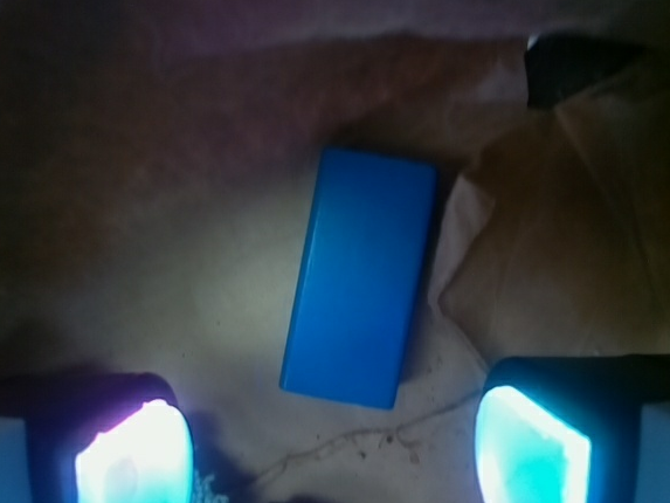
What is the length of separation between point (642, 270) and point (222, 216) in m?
0.115

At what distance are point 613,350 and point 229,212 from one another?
0.367ft

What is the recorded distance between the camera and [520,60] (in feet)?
0.332

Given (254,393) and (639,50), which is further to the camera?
(254,393)

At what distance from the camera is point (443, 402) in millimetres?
106

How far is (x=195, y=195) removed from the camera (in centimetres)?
10.6

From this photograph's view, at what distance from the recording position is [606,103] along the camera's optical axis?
0.310ft

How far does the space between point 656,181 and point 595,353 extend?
0.154ft

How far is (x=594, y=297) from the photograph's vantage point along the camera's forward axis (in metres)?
0.103

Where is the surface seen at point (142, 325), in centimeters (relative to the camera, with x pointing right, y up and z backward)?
(-5.9, -2.3, -11.3)

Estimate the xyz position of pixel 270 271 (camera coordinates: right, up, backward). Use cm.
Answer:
(-1.9, -0.6, -11.2)

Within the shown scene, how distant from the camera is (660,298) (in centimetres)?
9.9

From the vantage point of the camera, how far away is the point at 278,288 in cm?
11.2

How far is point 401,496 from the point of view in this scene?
0.104m

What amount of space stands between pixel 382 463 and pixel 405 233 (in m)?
0.065

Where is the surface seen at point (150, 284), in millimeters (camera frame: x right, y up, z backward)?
(-55, -10, -112)

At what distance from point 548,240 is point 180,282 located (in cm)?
10.4

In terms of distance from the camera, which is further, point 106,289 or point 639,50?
point 106,289

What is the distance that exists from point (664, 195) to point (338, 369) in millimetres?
92

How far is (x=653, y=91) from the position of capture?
8.7 centimetres
